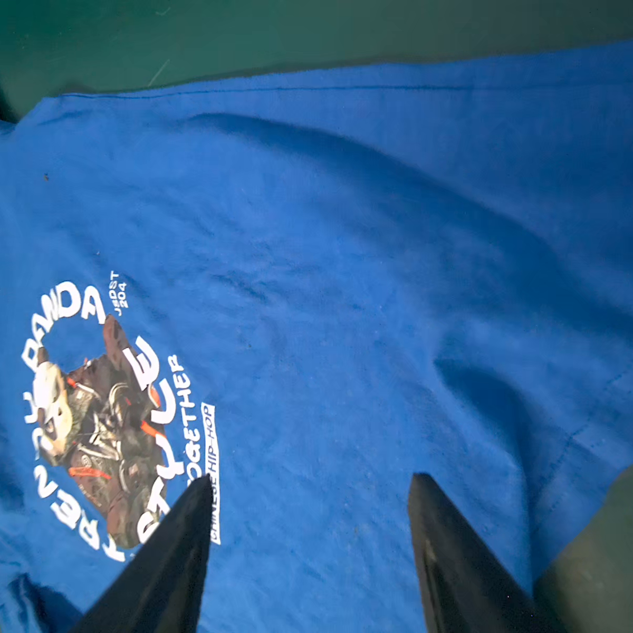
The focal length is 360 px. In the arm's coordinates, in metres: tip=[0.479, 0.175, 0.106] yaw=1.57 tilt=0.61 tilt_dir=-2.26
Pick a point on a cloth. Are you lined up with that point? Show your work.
Cloth: at (311, 286)
Going straight down, the gripper lands at: (384, 395)
Offset right in the picture ≈ -0.038 m
Offset up in the picture ≈ 0.048 m
Picture right, in the arm's axes = (cos(yaw), sin(yaw)) = (cos(1.57), sin(1.57)) = (0.001, 1.000)
Picture up, in the arm's axes = (-sin(yaw), cos(yaw)) = (-1.000, 0.001)
Move = offset right · picture right + offset up · picture up = -0.038 · (0.001, 1.000) + 0.048 · (-1.000, 0.001) = (-0.048, -0.038) m
Target = tip + move = (0.479, 0.175) + (-0.048, -0.038) = (0.431, 0.137) m
Distance to move = √((-0.048)² + (-0.038)²) = 0.061 m
Lined up (within 0.02 m)? 0.061 ≥ 0.02, so no
